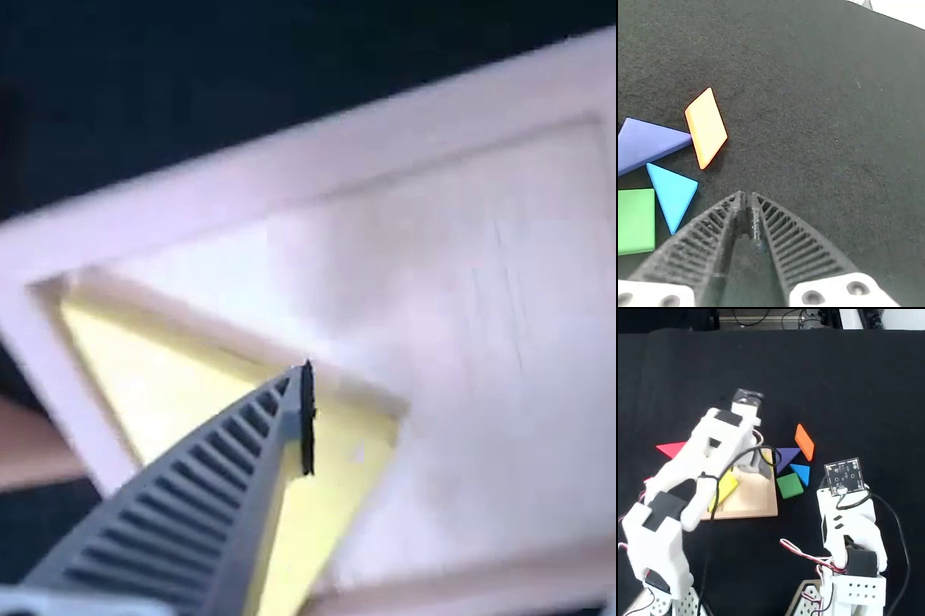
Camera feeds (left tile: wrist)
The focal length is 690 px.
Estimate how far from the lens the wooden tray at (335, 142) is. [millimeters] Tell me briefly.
The wooden tray at (335, 142) appears at a camera distance of 112mm.
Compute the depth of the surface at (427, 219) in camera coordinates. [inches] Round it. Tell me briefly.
The camera is separated from the surface at (427, 219) by 5in.
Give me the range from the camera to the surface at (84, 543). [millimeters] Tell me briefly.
In this image, the depth of the surface at (84, 543) is roughly 88mm.
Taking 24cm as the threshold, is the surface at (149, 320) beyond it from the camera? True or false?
False.
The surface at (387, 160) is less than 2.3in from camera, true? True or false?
False.
